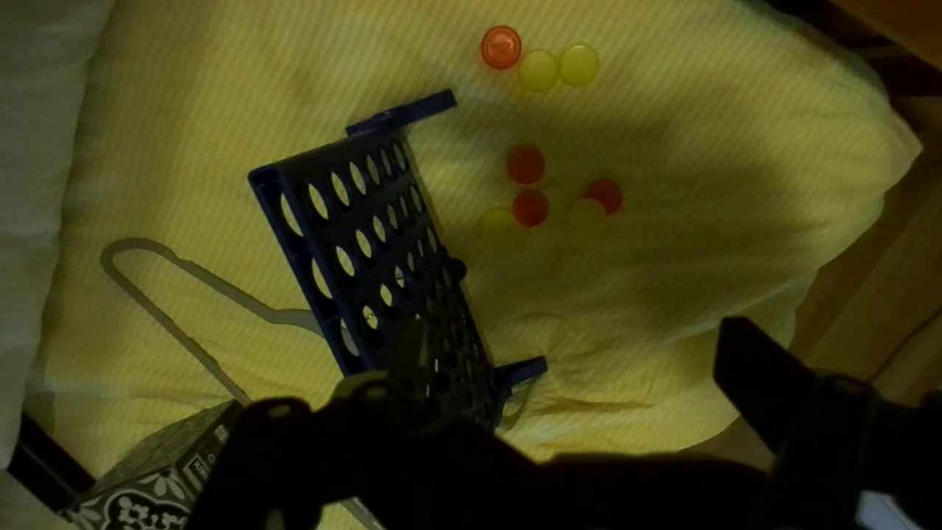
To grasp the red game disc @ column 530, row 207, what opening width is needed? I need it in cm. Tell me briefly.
Probably around 3.1 centimetres.
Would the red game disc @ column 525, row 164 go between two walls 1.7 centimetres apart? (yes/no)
no
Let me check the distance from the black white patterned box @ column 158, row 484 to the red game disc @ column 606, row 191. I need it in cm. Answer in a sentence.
I get 45.3 centimetres.
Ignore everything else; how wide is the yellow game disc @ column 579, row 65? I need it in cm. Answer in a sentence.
I'd put it at 3.1 centimetres.
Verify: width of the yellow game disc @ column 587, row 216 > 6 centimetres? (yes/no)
no
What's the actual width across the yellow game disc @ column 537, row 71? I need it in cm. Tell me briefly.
Around 3.0 centimetres across.
